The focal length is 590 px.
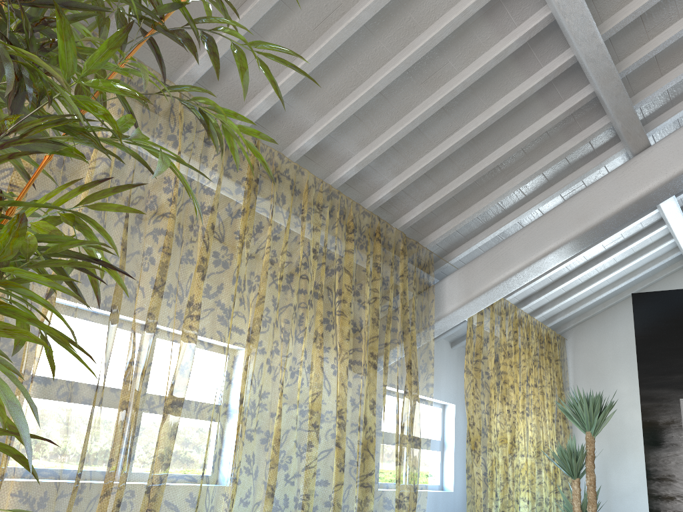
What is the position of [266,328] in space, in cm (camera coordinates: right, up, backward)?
(-104, -100, -819)

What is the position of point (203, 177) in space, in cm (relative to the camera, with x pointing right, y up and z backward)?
(-192, 108, -819)

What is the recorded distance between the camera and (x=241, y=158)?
28.2ft

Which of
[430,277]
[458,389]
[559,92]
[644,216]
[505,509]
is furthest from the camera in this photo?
[505,509]

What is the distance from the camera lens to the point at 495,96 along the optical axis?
381cm

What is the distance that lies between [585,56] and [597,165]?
150 centimetres

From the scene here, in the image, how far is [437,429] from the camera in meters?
6.65

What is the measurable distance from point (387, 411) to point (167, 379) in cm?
343

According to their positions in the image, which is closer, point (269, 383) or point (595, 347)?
point (595, 347)

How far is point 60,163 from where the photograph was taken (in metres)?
7.80

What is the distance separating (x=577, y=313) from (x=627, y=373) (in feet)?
2.86

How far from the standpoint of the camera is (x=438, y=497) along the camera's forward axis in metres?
6.15

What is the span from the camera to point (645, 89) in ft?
13.7

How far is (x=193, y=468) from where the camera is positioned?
7.28 metres

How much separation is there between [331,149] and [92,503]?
5592 mm

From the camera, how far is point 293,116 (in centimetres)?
346

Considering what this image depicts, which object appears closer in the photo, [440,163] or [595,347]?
[440,163]

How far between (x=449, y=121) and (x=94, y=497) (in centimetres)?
608

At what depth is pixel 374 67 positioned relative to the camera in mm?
3342

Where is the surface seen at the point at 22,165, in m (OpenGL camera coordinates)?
(-0.82, 0.23, -1.51)

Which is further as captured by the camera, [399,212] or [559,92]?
[399,212]

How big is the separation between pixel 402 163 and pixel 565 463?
2434 millimetres

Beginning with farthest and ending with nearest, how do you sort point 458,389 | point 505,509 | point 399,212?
point 505,509 > point 458,389 > point 399,212
